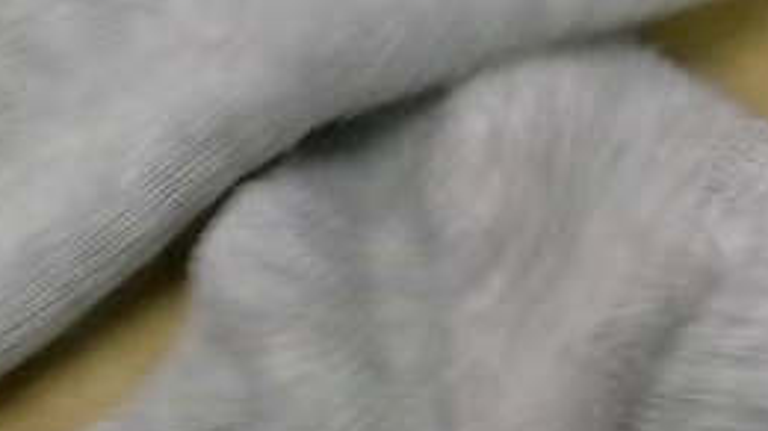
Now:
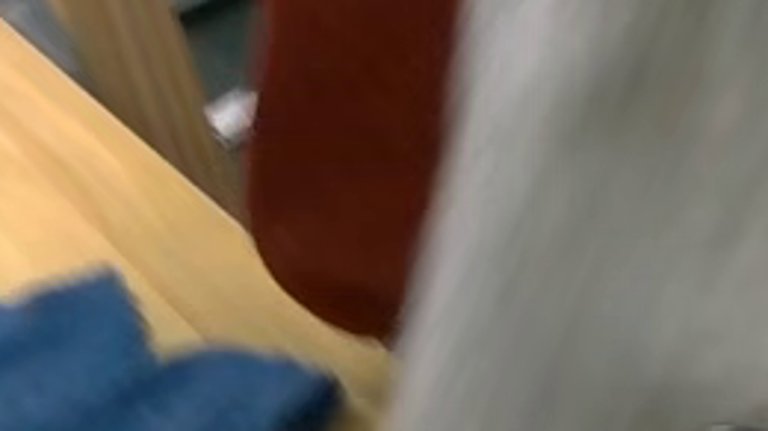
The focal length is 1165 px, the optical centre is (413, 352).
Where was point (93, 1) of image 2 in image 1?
out of view
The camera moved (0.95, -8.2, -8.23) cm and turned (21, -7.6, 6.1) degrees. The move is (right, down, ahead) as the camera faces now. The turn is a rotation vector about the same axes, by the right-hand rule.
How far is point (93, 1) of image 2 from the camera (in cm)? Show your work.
Same point in image 1: out of view, so can't triangulate
Depth ≈ 47.9 cm
